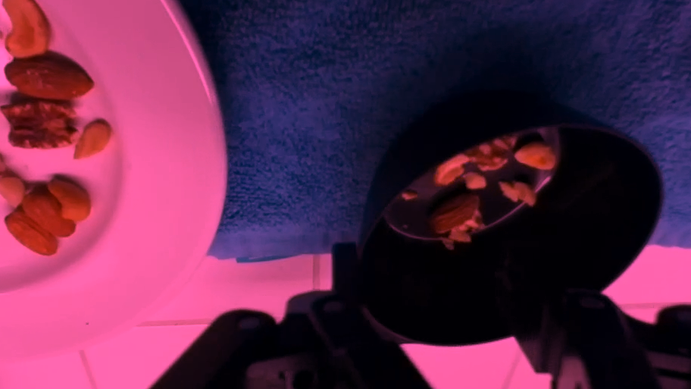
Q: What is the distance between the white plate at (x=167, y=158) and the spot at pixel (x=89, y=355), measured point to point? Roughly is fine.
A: Approximately 5 inches.
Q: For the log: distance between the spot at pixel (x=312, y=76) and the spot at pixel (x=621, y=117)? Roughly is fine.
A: Approximately 4 inches.
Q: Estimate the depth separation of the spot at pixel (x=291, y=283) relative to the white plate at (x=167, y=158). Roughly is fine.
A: Approximately 3 inches.
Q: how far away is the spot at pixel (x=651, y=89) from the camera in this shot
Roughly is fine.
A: Approximately 8 inches.
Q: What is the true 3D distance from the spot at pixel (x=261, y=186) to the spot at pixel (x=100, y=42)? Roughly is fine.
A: Approximately 3 inches.
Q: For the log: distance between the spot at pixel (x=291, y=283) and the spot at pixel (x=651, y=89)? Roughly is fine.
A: Approximately 6 inches.
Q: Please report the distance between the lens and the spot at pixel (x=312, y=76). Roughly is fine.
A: Approximately 7 inches.
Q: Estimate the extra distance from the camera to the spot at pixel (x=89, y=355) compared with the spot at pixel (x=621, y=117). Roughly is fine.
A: Approximately 2 inches.
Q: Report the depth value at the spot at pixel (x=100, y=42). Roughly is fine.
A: Approximately 6 inches.
